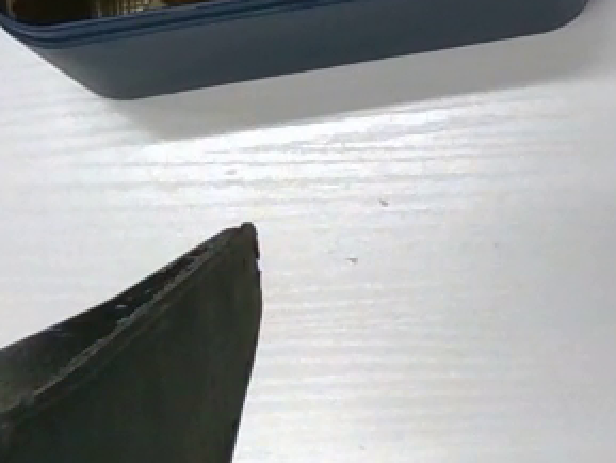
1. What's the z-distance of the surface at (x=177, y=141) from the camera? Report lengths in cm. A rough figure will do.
I'd estimate 32 cm.
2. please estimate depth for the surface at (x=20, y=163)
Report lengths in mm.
333 mm, roughly.
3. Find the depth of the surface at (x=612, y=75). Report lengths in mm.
294 mm.
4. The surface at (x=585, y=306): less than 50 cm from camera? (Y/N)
Y
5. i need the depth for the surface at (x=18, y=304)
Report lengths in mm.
The surface at (x=18, y=304) sits about 325 mm away.
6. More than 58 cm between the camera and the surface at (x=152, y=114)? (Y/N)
N
